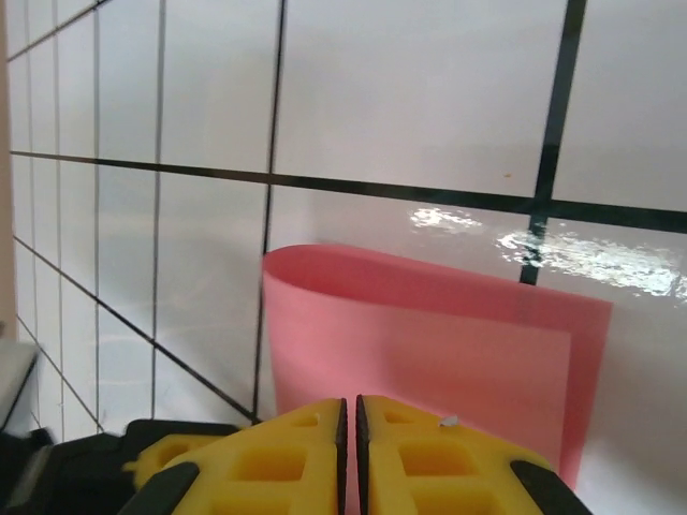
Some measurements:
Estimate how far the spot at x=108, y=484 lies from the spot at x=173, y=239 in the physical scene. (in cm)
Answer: 12.3
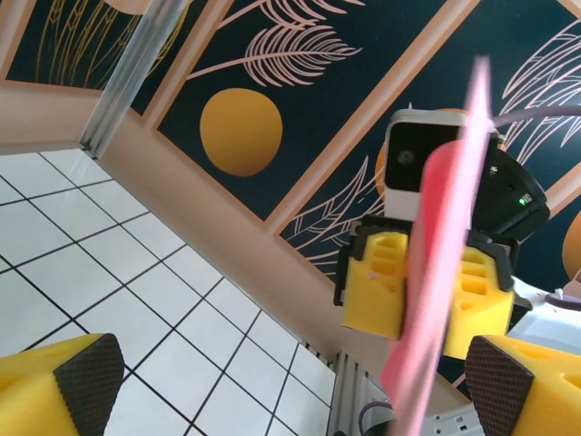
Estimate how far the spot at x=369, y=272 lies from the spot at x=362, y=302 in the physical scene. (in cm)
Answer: 1.4
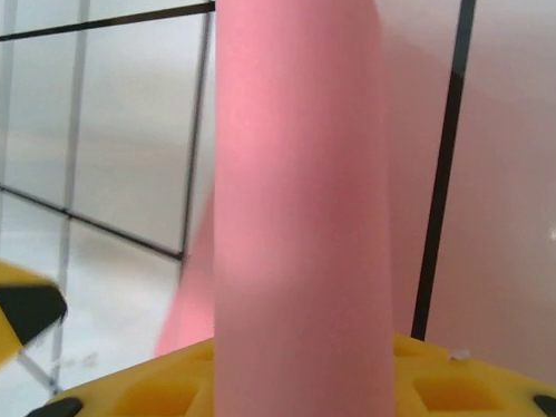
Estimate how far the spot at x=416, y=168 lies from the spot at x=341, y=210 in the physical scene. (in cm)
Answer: 7.3
